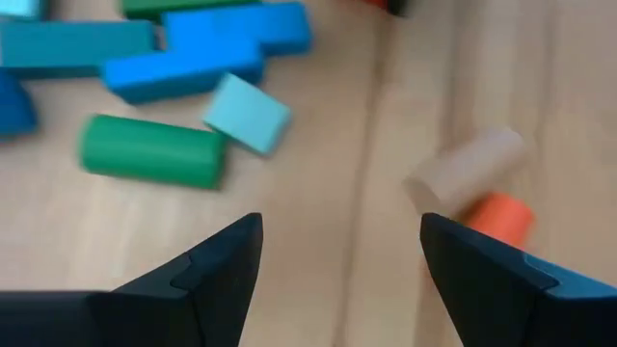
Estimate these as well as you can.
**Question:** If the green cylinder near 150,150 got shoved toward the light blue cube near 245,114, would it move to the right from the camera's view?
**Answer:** Yes

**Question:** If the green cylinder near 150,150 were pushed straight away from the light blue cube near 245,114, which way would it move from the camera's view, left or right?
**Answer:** Left

